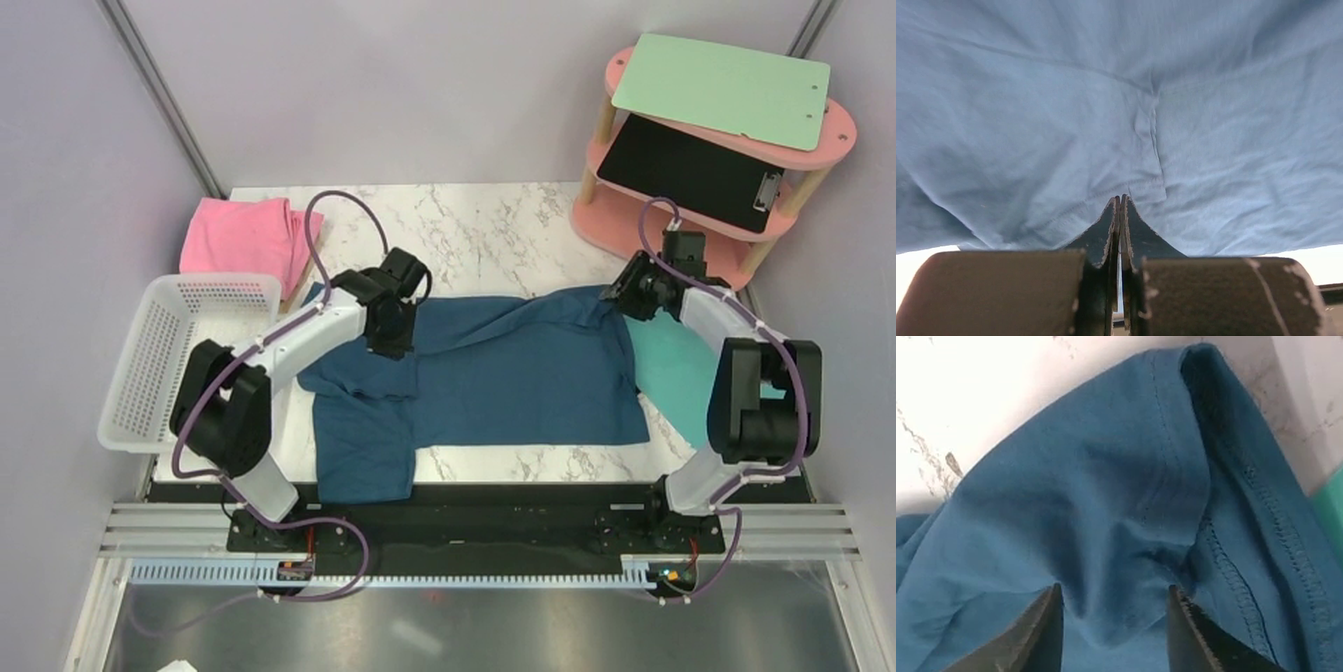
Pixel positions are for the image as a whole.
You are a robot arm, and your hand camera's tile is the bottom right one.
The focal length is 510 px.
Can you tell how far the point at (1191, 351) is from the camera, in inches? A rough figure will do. 7 in.
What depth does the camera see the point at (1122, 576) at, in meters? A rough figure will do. 0.19 m.
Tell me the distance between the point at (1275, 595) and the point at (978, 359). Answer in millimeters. 170 mm.
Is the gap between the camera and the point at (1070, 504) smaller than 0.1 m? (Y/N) N.
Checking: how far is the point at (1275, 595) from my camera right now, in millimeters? 187 mm.
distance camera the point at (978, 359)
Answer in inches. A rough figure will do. 10 in.
